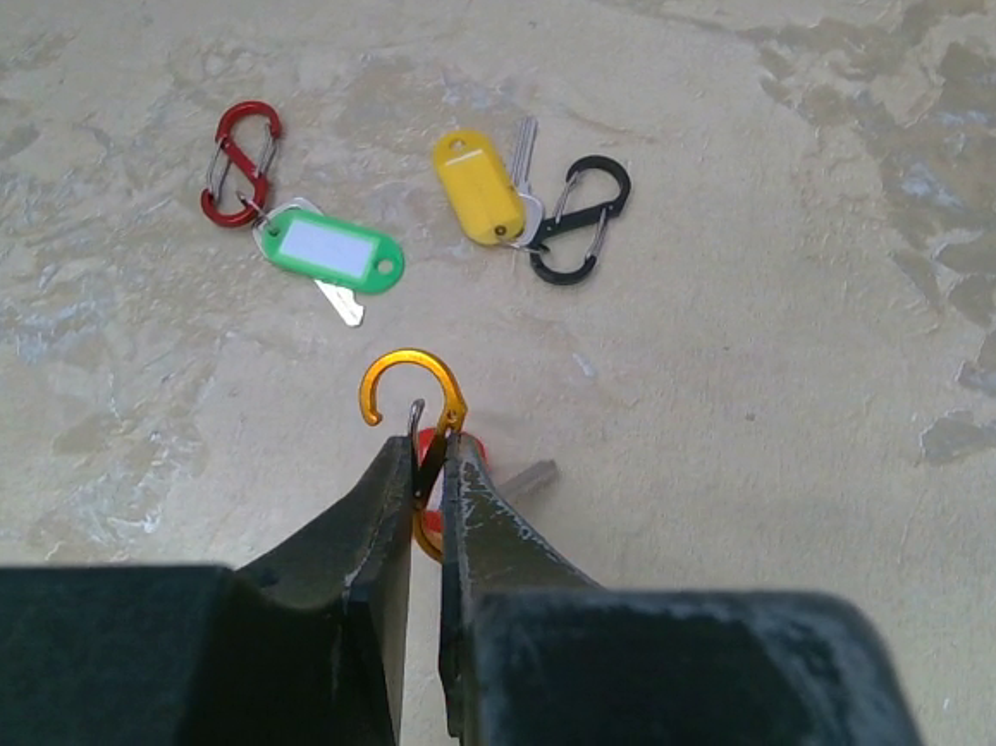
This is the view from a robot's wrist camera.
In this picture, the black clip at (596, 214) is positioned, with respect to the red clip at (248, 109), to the right.
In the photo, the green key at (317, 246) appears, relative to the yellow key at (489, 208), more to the left.
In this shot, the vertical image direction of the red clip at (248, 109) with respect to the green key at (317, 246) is up.
